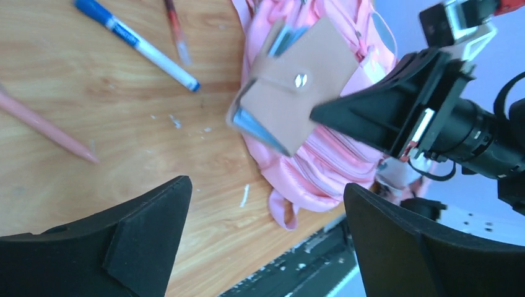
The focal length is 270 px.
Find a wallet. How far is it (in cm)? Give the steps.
Position in the image: (291, 93)
Edges: (262, 143), (329, 20)
Size in the image = sqrt((329 - 262)^2 + (143 - 20)^2) = 140 px
True size ≈ 11.6 cm
Distance = focal length * true size / size in the image = 270 * 11.6 / 140 = 22.4 cm
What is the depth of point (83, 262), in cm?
6.4
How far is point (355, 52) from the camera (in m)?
0.442
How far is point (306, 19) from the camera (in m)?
0.374
